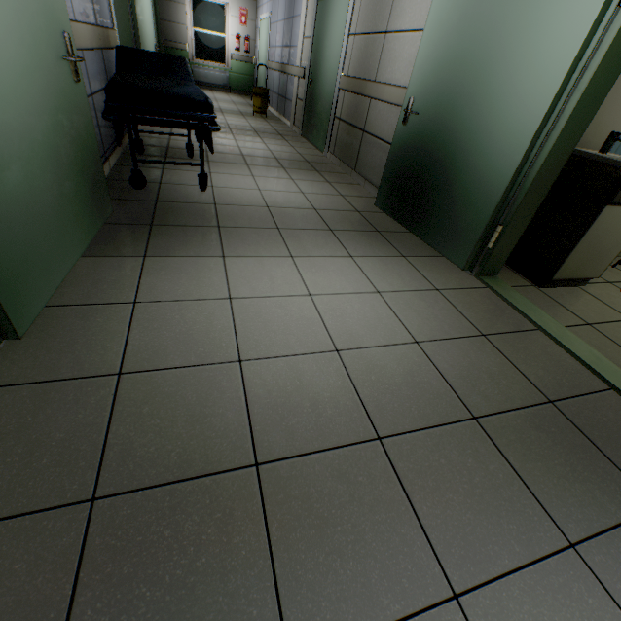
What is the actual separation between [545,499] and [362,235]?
2.28 metres

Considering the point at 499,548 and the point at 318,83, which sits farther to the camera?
the point at 318,83

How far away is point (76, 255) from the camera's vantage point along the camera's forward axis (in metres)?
1.83

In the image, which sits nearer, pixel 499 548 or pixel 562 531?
pixel 499 548

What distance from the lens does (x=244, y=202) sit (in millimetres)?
3086

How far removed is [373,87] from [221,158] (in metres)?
2.13

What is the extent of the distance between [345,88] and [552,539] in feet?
17.4

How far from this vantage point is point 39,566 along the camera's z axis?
821mm

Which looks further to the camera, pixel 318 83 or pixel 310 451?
pixel 318 83

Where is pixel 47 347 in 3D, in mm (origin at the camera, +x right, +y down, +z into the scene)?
(-1154, 165, 1366)

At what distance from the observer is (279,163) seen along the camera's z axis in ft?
14.9

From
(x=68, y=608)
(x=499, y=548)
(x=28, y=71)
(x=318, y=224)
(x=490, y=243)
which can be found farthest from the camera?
(x=318, y=224)

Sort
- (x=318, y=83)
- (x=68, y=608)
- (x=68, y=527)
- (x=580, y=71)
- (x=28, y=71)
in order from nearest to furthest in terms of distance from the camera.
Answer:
1. (x=68, y=608)
2. (x=68, y=527)
3. (x=28, y=71)
4. (x=580, y=71)
5. (x=318, y=83)

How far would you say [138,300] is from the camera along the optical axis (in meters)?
1.71

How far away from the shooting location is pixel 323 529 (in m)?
0.99

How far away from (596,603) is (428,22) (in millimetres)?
3694

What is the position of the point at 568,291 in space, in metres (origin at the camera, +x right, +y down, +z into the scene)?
(2.21, -0.16, 2.66)

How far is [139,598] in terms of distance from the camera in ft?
2.64

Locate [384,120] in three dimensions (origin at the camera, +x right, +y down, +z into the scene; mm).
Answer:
(886, -2260, 3701)

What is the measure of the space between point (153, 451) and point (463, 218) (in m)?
2.60

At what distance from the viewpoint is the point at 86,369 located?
1.31 meters

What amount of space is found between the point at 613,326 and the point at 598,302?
1.20ft

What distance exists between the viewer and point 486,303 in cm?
228
